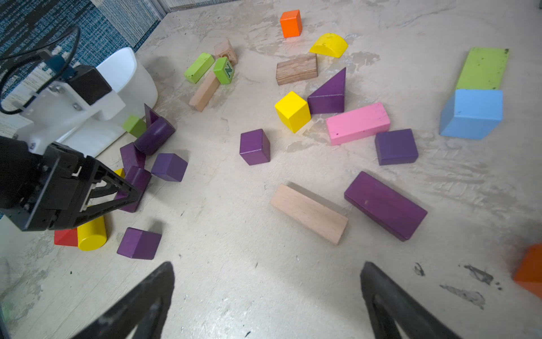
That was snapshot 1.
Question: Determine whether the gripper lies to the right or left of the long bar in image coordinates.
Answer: Left

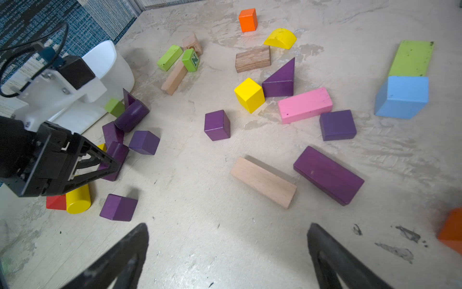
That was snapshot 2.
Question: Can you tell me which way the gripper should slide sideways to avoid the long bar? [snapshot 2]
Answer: Left

